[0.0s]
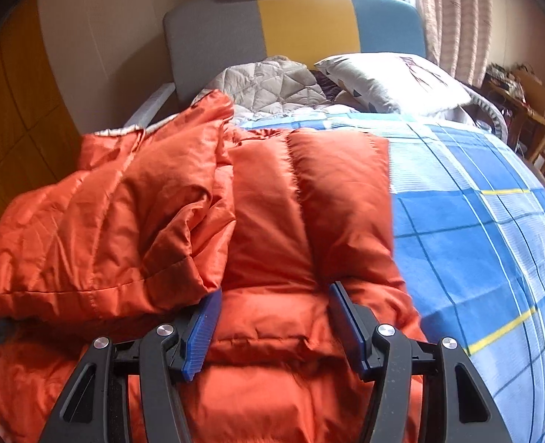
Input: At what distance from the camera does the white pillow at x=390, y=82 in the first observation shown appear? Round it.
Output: 46cm
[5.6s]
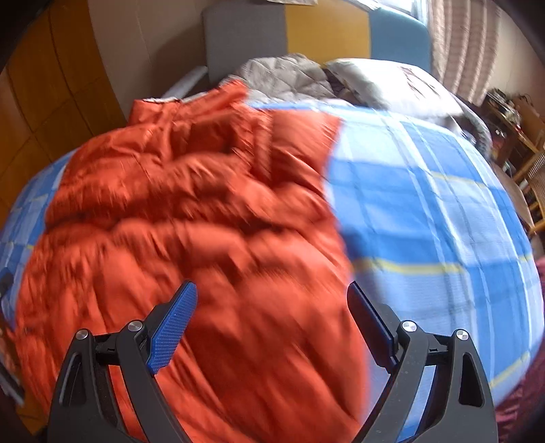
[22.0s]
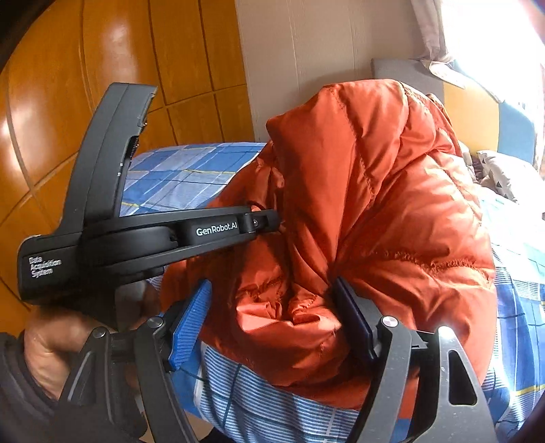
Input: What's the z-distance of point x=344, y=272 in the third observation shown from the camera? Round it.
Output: 12cm
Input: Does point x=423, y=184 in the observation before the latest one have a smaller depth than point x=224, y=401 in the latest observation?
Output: No
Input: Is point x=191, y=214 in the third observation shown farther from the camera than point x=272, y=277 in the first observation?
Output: No
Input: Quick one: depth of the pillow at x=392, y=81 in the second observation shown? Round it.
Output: 48cm
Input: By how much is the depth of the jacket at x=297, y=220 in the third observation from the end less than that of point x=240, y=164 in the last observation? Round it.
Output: 33cm
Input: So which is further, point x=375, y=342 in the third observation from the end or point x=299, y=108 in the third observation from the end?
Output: Point x=299, y=108 in the third observation from the end
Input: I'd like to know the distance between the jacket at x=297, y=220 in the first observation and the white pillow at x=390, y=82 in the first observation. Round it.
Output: 57cm
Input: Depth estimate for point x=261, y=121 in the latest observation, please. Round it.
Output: 153cm
